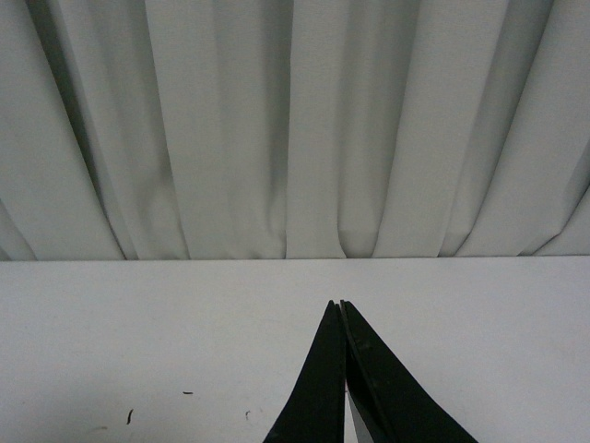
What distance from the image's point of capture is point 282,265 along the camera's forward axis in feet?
1.77

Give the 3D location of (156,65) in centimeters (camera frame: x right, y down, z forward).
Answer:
(-14.0, -16.2, 36.8)

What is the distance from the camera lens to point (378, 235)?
510 mm

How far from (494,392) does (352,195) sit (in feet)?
0.86

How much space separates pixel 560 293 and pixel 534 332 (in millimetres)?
97

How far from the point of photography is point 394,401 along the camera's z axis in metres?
0.06

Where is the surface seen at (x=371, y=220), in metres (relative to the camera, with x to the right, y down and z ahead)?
(0.103, -0.008, 0.493)

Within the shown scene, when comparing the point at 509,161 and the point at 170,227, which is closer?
the point at 509,161

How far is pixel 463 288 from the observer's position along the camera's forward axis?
1.619 feet

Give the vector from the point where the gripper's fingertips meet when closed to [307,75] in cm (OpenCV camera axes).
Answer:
(0.4, -17.1, 26.1)

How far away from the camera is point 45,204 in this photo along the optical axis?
48.1 centimetres

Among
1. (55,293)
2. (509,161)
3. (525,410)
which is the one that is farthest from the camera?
(55,293)

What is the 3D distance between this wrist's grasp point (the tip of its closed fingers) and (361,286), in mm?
412

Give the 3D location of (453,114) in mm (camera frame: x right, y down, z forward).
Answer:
(163, -115, 378)

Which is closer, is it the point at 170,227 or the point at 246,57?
the point at 246,57

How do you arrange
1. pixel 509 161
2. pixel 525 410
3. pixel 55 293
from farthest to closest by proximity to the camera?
pixel 55 293
pixel 509 161
pixel 525 410

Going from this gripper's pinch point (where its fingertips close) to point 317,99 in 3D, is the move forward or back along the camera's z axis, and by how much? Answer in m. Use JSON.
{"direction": "forward", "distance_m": 0.275}

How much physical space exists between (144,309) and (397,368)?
45.8cm

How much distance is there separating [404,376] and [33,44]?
46.7cm

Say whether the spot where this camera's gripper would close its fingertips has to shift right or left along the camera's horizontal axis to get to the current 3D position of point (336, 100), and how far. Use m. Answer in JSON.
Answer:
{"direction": "right", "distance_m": 0.035}

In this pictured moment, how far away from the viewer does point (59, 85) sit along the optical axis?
0.42 meters

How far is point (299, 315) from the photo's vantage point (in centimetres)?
45.8

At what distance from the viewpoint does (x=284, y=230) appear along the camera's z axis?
20.11 inches

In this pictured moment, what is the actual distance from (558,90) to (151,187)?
47.3 centimetres

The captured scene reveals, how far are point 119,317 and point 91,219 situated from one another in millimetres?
143

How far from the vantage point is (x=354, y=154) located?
430 mm
